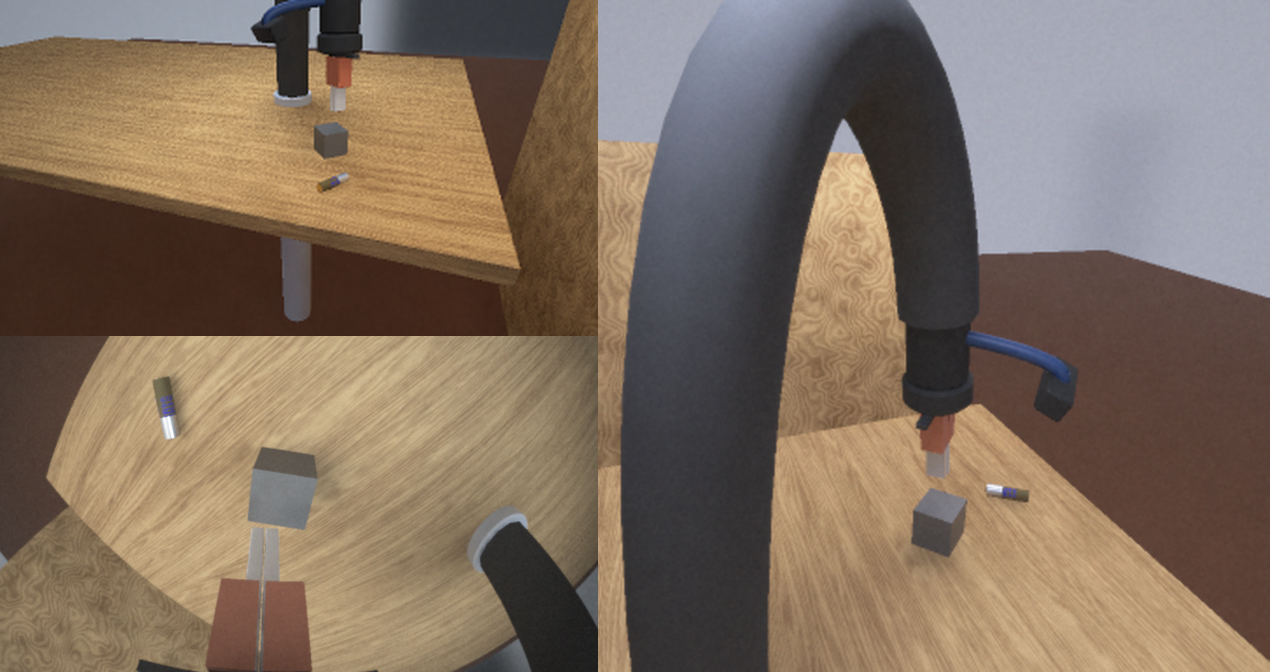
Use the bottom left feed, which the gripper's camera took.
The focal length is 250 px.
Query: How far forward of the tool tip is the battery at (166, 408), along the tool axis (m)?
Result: 0.072 m
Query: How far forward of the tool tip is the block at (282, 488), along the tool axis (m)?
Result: 0.032 m
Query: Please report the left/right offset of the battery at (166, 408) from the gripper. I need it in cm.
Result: 7.9 cm left
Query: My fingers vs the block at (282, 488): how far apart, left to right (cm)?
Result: 1.1 cm right
